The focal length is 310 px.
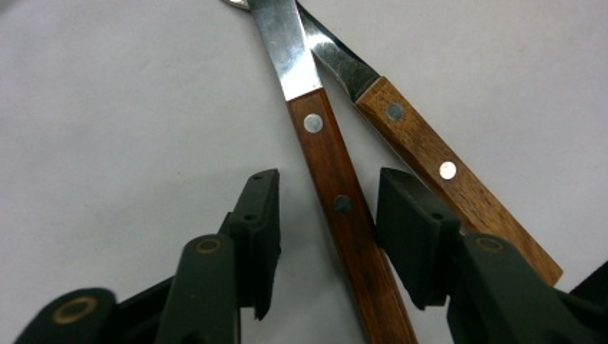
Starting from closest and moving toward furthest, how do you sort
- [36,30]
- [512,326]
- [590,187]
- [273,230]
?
[512,326], [273,230], [36,30], [590,187]

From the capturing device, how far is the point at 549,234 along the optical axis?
11.9 cm

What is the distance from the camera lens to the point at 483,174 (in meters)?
0.12

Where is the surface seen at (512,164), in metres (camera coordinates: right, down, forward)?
(0.079, -0.003, 0.116)

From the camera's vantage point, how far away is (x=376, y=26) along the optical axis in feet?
0.36

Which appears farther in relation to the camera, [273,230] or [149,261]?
[149,261]

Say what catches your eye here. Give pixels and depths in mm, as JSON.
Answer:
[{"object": "knife", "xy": [337, 199], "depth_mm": 93}, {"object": "fork", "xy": [436, 168], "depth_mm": 104}]

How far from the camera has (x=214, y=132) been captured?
10.6 centimetres

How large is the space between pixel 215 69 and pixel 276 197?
0.168 feet

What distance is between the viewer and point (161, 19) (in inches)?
4.05

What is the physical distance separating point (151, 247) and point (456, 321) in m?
0.09

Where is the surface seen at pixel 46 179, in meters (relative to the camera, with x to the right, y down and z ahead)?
(-0.084, 0.003, 0.102)

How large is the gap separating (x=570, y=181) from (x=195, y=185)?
0.14m

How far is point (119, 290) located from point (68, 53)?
0.08 metres

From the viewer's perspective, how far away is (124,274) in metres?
0.10

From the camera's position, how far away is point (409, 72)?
0.362ft

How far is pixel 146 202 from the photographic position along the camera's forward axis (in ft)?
0.34
